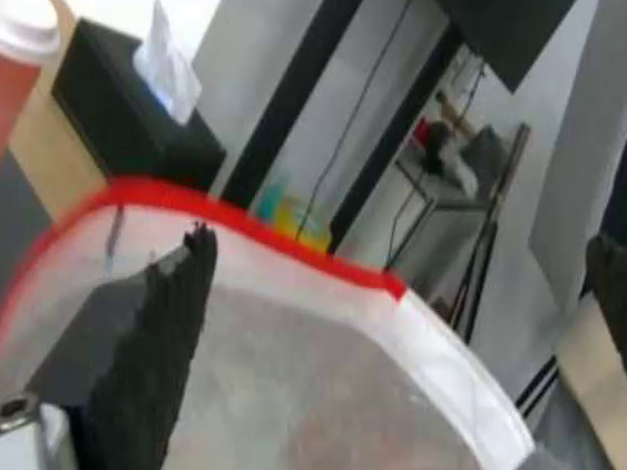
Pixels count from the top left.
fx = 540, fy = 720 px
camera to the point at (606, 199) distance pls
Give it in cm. 138.4
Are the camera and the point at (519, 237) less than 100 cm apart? No
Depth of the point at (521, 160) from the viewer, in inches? 101.5
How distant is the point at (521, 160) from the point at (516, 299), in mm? 515
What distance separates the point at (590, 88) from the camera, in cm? 158.1
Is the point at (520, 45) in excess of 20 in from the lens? Yes
